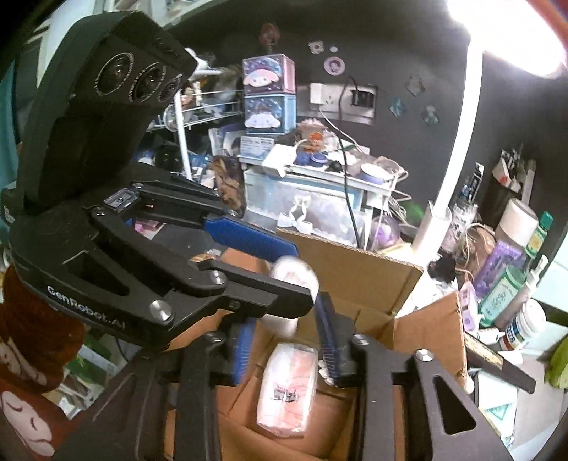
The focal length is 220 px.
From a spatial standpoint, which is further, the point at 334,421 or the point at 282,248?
the point at 334,421

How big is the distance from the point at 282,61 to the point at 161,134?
53.0cm

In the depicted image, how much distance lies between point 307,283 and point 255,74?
41.6 cm

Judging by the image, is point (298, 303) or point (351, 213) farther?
point (351, 213)

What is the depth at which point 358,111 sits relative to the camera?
421 millimetres

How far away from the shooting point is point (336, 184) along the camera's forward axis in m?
0.37

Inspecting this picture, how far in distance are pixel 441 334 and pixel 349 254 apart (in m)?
0.10

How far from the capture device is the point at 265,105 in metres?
0.38

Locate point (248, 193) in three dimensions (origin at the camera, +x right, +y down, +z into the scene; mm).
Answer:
(-79, -111, 486)

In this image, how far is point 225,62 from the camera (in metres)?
0.38

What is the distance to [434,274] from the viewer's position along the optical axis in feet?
1.11

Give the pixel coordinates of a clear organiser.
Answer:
(312,199)

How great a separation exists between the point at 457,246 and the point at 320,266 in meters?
0.39

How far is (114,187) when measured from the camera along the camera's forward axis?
8.5 cm

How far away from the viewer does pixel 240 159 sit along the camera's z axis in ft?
1.50

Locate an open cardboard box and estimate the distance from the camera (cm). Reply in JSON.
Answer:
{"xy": [359, 270], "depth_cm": 17.4}

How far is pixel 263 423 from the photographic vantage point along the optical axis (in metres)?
0.17

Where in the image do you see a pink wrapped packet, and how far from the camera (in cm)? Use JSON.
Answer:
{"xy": [289, 387], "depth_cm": 21.1}

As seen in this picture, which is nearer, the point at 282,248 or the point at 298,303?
the point at 298,303

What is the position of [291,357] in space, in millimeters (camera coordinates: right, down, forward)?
(10, 141, 240)
